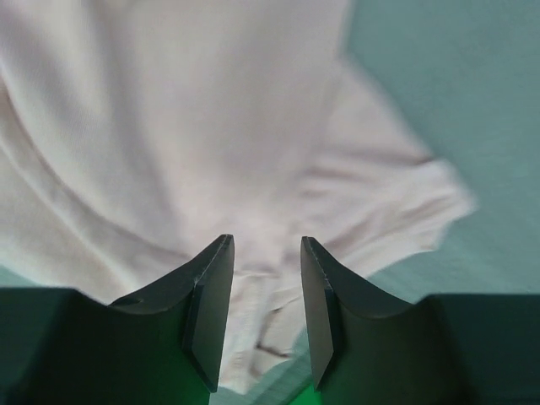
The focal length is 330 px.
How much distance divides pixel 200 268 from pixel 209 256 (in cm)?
1.1

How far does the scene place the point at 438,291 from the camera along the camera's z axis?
261 mm

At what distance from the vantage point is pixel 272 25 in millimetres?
161

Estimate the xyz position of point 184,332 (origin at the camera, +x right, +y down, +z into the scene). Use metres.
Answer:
(-0.018, 0.027, 0.067)

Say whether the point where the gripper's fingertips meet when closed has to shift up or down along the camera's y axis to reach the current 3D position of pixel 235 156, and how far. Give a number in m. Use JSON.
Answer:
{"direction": "up", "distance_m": 0.044}

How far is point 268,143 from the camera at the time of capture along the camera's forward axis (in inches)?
7.33

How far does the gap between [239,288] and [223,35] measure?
0.16m

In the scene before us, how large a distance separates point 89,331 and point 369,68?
18.0 centimetres

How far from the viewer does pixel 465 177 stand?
0.22 metres

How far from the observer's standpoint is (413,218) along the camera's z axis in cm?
22.5

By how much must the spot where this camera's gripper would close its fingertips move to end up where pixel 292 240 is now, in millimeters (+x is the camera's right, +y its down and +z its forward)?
(17, 7, 67)

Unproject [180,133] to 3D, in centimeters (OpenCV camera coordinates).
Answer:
(-4.9, -3.6, 17.6)

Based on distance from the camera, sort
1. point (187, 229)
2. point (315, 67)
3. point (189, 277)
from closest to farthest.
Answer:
point (189, 277)
point (315, 67)
point (187, 229)

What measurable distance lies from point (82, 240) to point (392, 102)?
197 mm

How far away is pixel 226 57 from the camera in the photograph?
16.4 centimetres

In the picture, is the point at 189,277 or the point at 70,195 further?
the point at 70,195

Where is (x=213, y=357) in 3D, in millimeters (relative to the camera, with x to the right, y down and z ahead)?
(-17, 47, 100)

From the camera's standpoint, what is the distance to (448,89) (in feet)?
0.62

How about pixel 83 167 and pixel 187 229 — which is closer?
pixel 83 167

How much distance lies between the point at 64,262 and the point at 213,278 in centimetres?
14.7

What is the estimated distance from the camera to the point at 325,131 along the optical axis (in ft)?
0.62

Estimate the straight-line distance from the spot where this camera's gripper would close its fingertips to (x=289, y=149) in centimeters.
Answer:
6.4

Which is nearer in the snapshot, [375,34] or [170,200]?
[375,34]

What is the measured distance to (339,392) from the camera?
7.6 centimetres

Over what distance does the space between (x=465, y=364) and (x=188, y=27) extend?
169mm

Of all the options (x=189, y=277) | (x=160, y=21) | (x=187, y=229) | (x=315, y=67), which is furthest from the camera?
(x=187, y=229)

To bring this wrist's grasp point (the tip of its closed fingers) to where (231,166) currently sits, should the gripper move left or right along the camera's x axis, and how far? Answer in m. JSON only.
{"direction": "left", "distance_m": 0.020}
